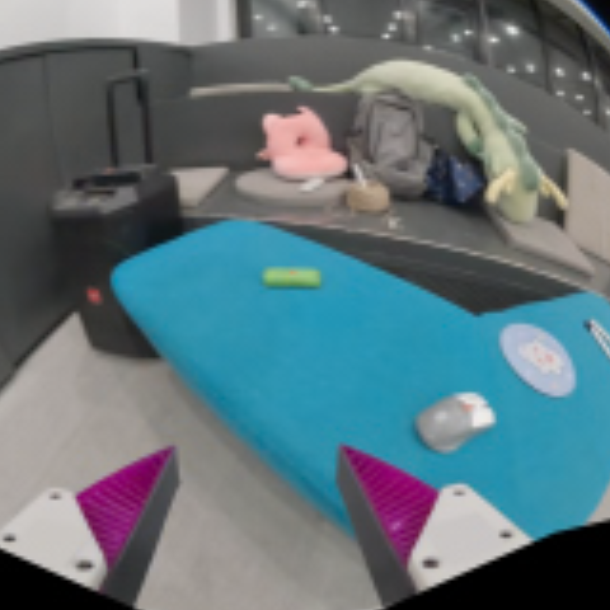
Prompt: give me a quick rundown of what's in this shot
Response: A gripper with magenta pads faces a blue table holding a mouse, a round coaster-like disc and a small green object, with a black suitcase to the left and a bench with plush toys and a backpack behind.

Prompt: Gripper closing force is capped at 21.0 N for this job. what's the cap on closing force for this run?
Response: Closing force is capped at 21.0 N.

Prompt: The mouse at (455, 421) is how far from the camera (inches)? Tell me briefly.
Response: About 15.0 inches.

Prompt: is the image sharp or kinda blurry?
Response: a bit blurry, low-res

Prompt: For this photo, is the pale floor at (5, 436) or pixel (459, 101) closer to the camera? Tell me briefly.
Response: The pale floor at (5, 436).

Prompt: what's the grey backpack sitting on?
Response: the dark bench seat

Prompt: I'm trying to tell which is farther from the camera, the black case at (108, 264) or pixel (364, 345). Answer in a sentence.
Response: The black case at (108, 264) is farther.

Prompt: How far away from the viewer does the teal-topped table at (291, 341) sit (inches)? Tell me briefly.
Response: About 21.1 inches.

